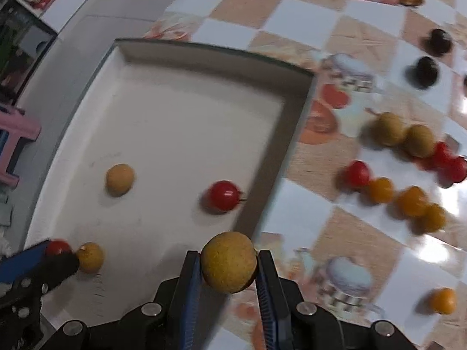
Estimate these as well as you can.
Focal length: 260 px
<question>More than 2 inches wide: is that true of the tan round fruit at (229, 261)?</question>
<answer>no</answer>
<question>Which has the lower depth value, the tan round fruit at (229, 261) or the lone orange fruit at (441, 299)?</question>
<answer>the tan round fruit</answer>
